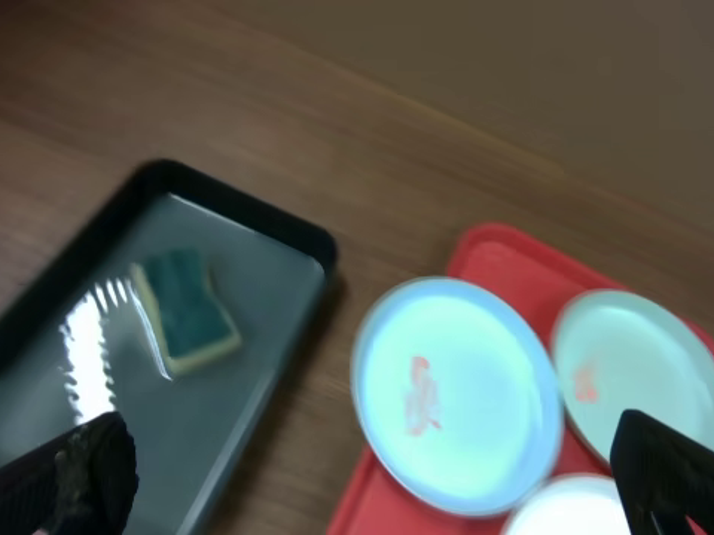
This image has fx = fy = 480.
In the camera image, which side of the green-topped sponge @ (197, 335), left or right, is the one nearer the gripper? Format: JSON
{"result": "right"}

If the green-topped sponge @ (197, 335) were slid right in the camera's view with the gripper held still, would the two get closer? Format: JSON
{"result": "yes"}

